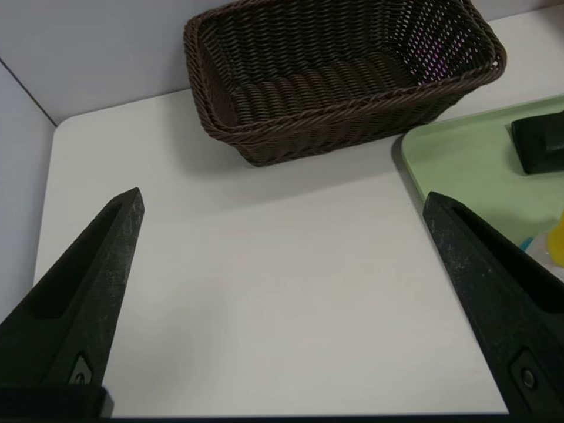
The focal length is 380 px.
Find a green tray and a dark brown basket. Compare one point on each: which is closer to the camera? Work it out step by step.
Green tray: pixel (458, 150), depth: about 42.1 cm
Dark brown basket: pixel (322, 74), depth: about 49.7 cm
Compare the depths: 42.1 < 49.7
Answer: green tray
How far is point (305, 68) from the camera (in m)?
0.502
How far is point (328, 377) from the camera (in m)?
0.325
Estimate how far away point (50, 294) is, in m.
0.080
